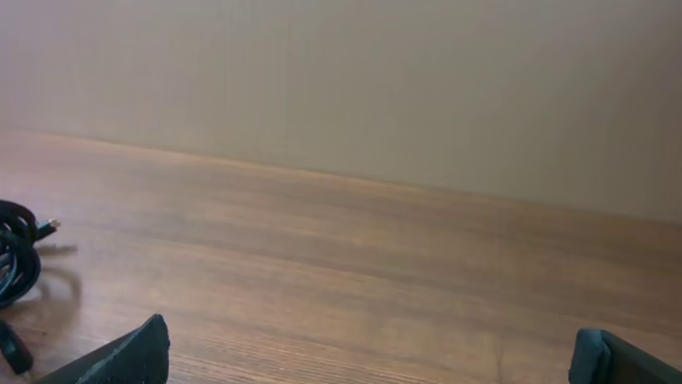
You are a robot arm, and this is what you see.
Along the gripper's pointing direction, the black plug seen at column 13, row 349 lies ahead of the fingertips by 0.140 meters.
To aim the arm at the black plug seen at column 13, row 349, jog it 0.244 meters left and 0.142 meters down.
